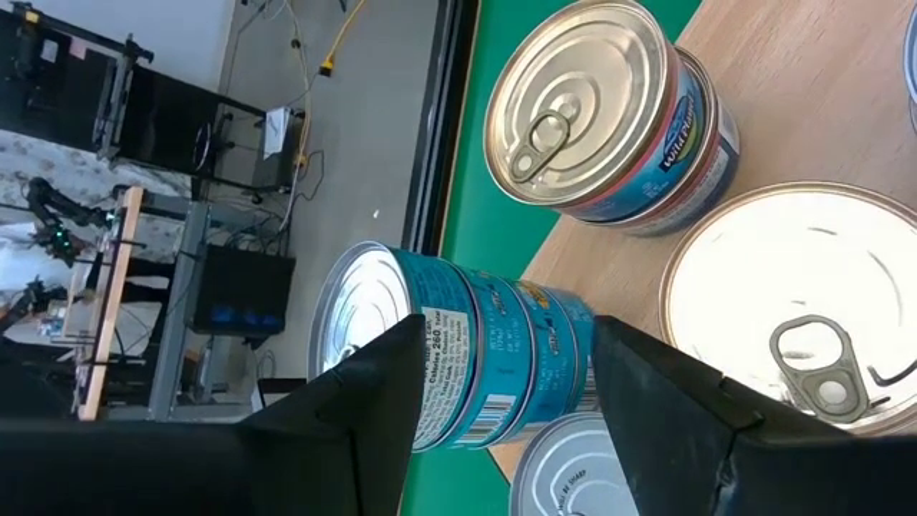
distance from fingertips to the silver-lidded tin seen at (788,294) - 11 centimeters.
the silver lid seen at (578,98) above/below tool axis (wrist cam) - 5 centimeters up.
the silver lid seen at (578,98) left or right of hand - Right.
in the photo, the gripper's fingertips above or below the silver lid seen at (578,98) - Below.
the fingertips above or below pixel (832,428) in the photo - Above.
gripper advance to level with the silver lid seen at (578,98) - 9 centimeters.
